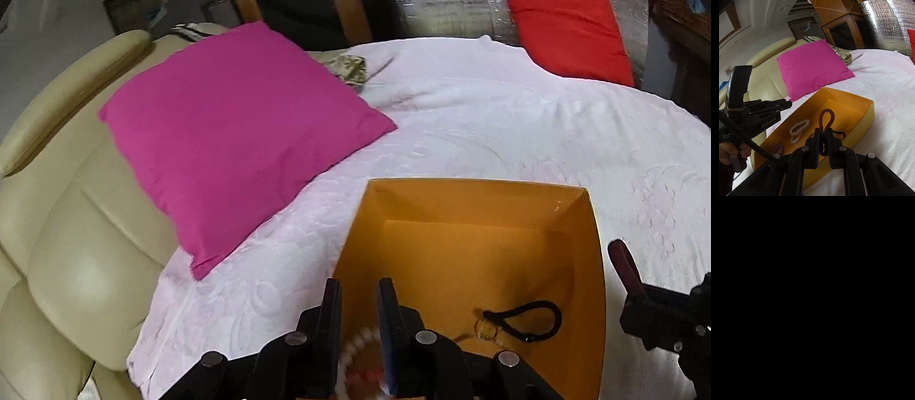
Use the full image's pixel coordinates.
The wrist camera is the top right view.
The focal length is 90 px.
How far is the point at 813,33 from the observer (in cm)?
361.7

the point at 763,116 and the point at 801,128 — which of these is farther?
the point at 801,128

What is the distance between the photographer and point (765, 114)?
0.452ft

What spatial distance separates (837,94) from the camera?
0.903 feet

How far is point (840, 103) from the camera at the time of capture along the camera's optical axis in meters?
0.294

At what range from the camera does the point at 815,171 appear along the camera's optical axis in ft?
0.393

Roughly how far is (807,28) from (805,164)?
4.889 metres

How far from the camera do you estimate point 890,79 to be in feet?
1.000

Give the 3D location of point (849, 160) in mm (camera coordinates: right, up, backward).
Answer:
(25, -48, -57)

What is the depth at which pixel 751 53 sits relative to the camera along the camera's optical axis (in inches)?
113.86

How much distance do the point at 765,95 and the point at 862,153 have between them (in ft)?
1.987

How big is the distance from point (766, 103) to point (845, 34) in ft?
3.008

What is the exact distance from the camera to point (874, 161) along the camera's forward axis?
0.168ft

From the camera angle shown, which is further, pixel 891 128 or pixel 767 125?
pixel 891 128

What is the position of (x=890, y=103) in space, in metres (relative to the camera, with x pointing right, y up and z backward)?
(0.217, -0.010, -0.211)

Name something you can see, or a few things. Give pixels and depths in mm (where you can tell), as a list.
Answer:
- red coiled band (826, 119)
- orange box (869, 111): 156 mm

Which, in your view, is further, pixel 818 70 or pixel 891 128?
pixel 818 70

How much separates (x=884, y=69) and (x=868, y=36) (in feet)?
1.894
